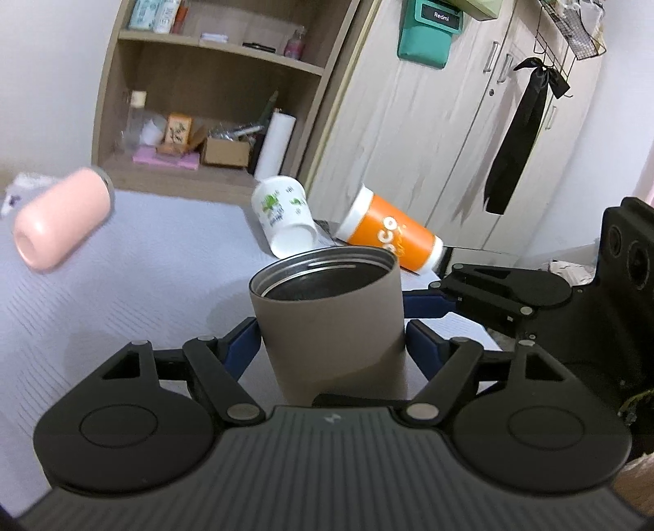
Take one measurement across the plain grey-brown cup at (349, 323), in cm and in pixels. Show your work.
Physical size ≈ 6.3 cm
Edge pixels: (261, 331), (403, 319)
Size in pixels = √((403 - 261)² + (331 - 319)²) = 143 px
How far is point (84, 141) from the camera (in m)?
0.72
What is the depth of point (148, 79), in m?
0.65
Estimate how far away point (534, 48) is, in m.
0.57
